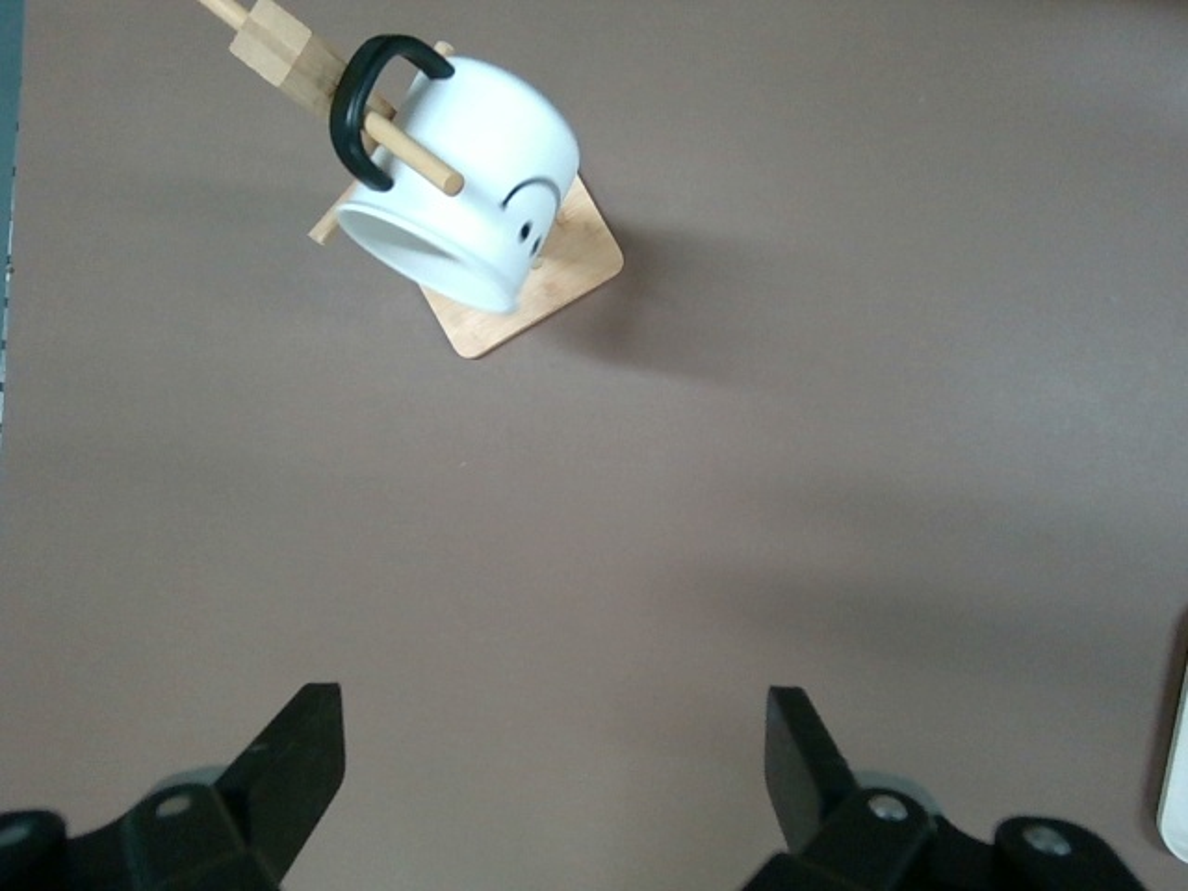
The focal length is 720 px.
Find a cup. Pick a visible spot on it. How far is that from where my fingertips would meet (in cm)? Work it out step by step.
Where the fingertips would meet: at (554, 725), depth ≈ 16.4 cm
Cup: at (468, 245), depth ≈ 30.9 cm
Forward = object depth − fingertip depth = 30.9 − 16.4 = 14.5 cm
Right of the fingertips ≈ -4.6 cm
Down from the fingertips ≈ -15.1 cm
Distance = √(forward² + right² + down²) = √(14.5² + (-4.6)² + (-15.1)²) = 21.4 cm
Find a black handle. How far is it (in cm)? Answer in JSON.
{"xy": [348, 110], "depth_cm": 27.7}
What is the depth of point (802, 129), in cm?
57.0
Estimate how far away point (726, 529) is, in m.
0.602
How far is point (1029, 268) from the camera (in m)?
0.557
